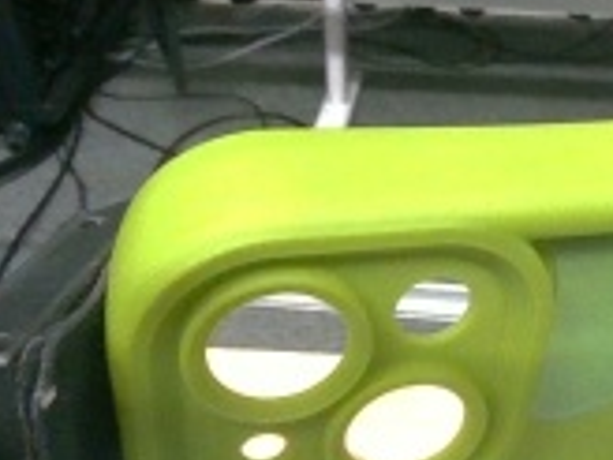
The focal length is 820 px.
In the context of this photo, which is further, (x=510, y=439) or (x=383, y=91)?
(x=383, y=91)

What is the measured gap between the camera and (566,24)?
2.008 metres

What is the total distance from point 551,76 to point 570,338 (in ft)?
6.216

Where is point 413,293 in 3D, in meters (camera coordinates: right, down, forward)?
(0.010, 0.006, 0.075)

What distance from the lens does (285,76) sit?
75.05 inches

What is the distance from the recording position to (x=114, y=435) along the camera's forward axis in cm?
8.2

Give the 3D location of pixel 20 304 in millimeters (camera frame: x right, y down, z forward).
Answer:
(-25, 7, 75)

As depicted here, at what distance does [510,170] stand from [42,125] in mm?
1697

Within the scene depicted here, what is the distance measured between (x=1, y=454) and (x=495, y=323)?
0.044 meters

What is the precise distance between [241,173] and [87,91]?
1870 mm

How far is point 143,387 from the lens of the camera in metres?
0.074

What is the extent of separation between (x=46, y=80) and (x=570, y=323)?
172.4cm

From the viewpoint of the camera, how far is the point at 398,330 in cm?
7.4

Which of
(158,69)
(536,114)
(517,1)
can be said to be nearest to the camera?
(517,1)

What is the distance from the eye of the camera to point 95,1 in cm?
184.8

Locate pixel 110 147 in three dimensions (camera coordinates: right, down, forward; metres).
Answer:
(-0.400, -0.173, 1.739)

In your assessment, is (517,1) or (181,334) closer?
(181,334)

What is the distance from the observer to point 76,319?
7.5cm

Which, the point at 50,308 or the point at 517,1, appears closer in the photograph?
the point at 50,308

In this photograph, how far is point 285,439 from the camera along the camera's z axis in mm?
79

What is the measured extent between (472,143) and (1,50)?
5.207ft

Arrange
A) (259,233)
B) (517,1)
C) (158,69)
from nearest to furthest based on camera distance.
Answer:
(259,233) → (517,1) → (158,69)

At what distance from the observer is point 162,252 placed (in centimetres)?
6.9
